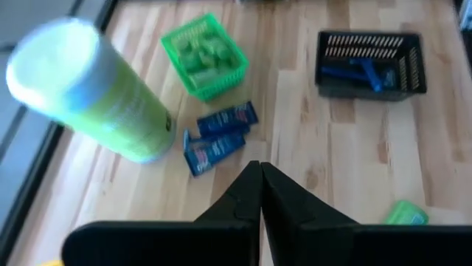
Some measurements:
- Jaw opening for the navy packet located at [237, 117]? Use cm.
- 4.4 cm.
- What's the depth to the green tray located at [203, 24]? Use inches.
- 18.2 in.
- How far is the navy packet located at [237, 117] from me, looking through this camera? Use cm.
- 41.3 cm.
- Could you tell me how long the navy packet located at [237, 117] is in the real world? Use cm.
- 10.1 cm.
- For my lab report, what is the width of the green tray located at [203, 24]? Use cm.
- 11.3 cm.
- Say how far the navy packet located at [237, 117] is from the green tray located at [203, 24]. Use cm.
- 20.1 cm.
